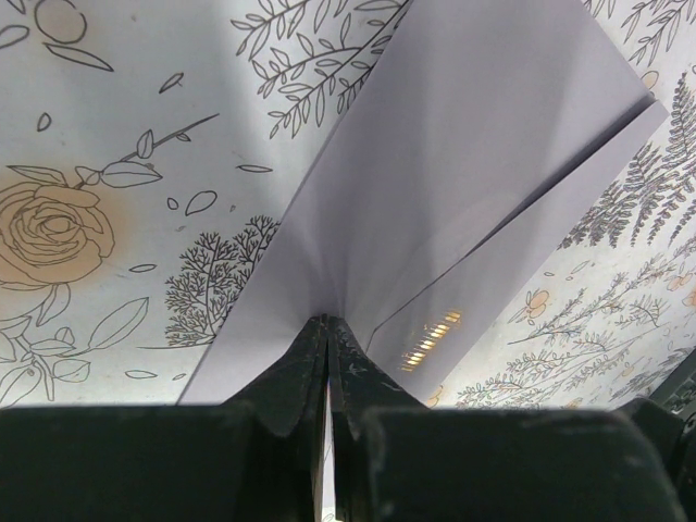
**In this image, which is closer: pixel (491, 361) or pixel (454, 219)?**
Pixel (454, 219)

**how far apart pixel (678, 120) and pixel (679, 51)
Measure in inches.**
1.1 in

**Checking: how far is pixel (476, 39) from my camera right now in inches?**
4.6 in

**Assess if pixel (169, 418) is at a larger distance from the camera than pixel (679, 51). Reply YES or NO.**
NO

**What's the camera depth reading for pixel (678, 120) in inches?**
6.8 in

